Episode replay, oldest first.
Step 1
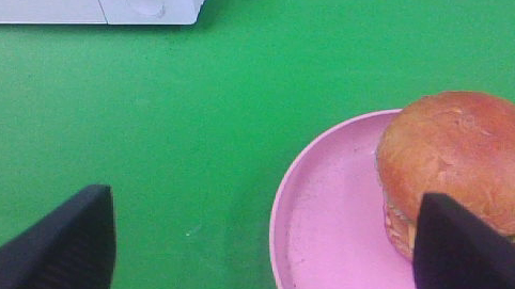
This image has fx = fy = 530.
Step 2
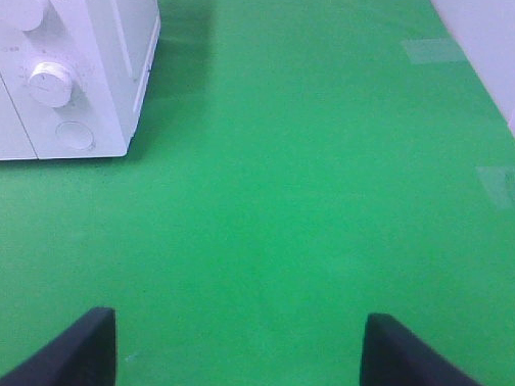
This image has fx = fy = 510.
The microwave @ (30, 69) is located 41.3cm from the end effector's fingertips.
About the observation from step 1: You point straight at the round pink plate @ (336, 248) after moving 5.2cm to the right and 16.3cm down.
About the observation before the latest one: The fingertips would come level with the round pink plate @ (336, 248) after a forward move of 20.4cm.
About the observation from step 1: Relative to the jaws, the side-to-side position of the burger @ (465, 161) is 11.2cm to the right.
